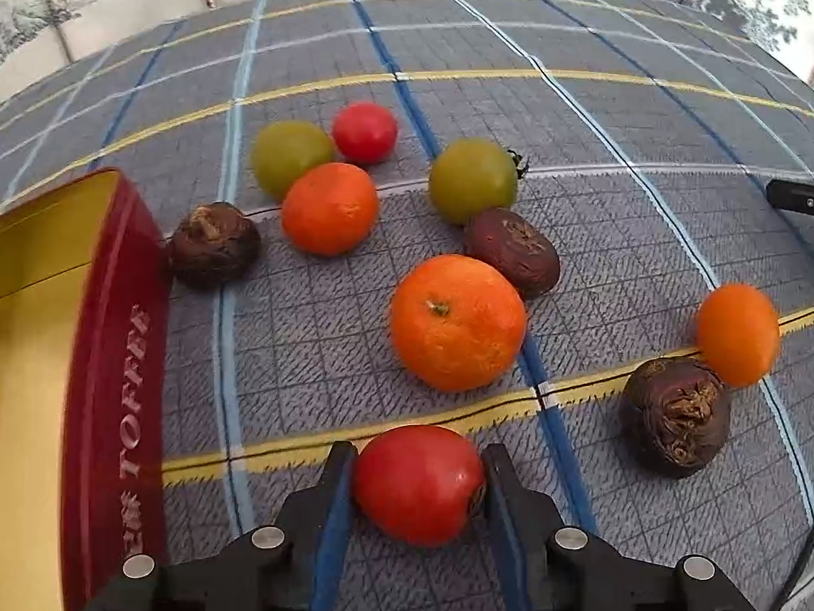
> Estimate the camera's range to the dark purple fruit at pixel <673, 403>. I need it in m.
0.112 m.
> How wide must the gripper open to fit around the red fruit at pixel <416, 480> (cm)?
3.0 cm.
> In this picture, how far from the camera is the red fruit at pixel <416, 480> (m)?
0.099 m.
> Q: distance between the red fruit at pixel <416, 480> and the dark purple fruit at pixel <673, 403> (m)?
0.078 m.
